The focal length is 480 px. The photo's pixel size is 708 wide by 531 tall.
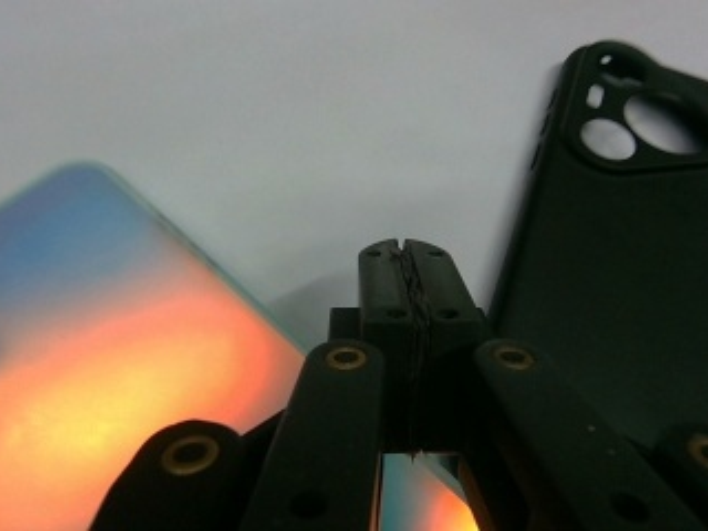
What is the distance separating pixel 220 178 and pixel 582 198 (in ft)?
0.354

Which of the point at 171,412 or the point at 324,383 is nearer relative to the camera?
the point at 324,383

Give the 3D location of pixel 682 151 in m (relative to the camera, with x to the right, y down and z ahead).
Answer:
(0.109, -0.038, 0.158)

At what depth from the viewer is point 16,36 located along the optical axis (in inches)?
6.67

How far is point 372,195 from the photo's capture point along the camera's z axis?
14.7cm

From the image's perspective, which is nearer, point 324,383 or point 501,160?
point 324,383

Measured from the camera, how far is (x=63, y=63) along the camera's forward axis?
16.5 cm

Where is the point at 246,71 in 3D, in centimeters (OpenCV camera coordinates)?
(-3.8, -6.8, 16.9)

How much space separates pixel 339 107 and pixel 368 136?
0.62 inches

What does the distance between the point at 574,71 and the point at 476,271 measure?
0.277 ft

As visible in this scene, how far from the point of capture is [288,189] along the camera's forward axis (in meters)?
0.146

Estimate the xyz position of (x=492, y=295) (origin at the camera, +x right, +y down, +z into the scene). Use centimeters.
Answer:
(3.9, 0.8, 13.4)

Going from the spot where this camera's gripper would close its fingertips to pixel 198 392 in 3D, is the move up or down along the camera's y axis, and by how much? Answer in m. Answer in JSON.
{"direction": "down", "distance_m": 0.022}

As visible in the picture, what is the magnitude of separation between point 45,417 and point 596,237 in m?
0.145

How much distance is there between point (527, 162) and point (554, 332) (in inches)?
2.54

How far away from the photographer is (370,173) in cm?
15.1

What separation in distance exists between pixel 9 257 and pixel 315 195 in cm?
8.3

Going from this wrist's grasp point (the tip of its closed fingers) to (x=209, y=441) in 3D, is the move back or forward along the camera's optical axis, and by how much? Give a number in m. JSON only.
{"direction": "back", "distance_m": 0.056}

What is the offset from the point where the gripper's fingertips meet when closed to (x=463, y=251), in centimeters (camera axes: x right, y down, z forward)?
(2.2, -1.2, 2.6)

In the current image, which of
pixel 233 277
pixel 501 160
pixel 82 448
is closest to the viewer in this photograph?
pixel 82 448

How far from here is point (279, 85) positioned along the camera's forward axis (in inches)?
6.56

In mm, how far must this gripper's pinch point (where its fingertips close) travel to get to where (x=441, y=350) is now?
39

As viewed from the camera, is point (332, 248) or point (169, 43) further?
point (169, 43)

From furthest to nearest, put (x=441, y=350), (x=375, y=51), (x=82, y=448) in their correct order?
1. (x=375, y=51)
2. (x=82, y=448)
3. (x=441, y=350)

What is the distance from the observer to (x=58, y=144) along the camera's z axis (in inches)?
5.82

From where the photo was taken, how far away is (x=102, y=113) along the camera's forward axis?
15.5 cm

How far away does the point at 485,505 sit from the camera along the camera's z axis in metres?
0.068
